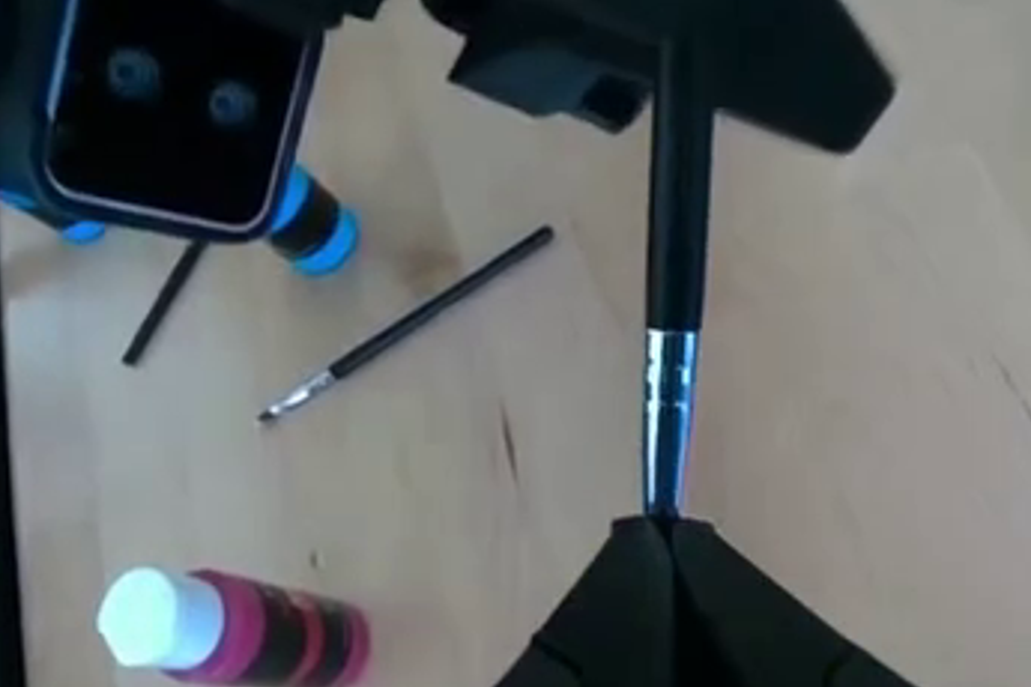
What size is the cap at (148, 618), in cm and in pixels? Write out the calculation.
Physical size ≈ 3.3 cm
Edge pixels: (100, 615), (222, 624)
Apparent size = √((222 − 100)² + (624 − 615)²) = 122 px
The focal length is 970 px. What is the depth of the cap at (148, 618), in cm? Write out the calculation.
Depth = focal length × physical size / apparent size = 970 × 3.3 / 122 = 26.2 cm
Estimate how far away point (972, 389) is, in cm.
31.0
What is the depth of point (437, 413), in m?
0.372
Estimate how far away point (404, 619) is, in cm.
35.1
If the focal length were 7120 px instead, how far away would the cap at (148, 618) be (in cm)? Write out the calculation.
Depth = focal length × physical size / apparent size = 7120 × 3.3 / 122 = 192.6 cm
